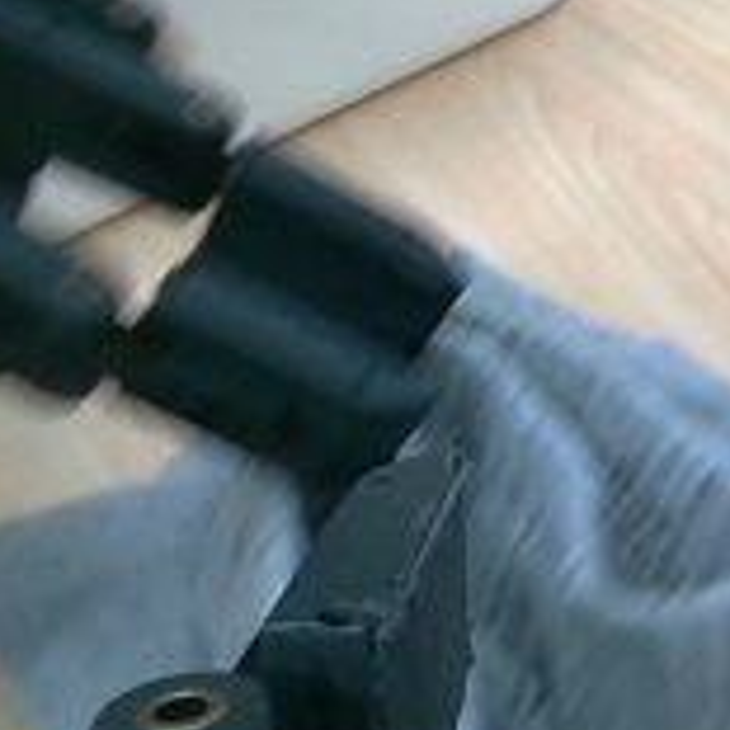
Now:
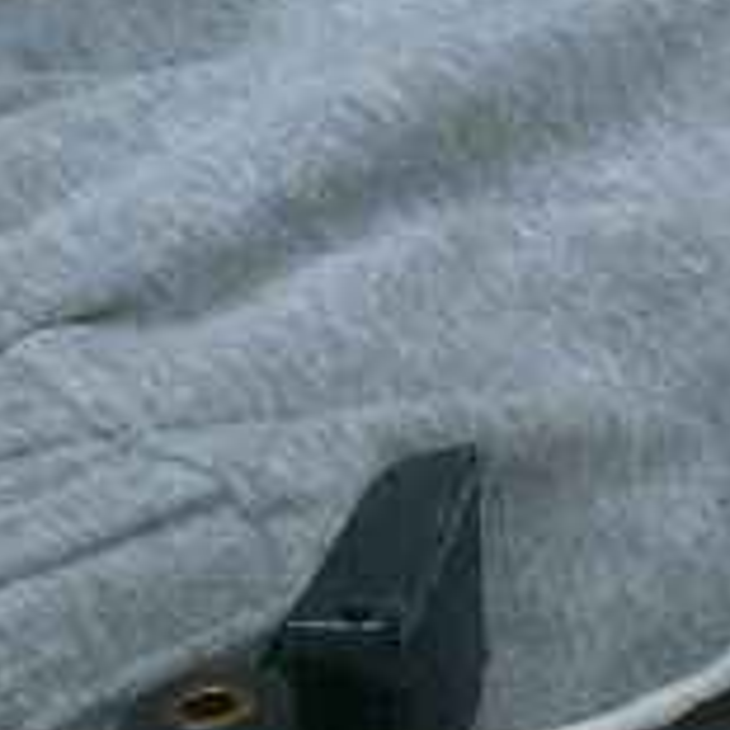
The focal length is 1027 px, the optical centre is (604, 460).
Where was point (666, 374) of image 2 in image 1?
out of view
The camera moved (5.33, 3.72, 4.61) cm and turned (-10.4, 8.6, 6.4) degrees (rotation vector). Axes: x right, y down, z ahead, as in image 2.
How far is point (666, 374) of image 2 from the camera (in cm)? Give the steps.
Match in image 1: out of view, so can't triangulate
Depth ≈ 11.2 cm
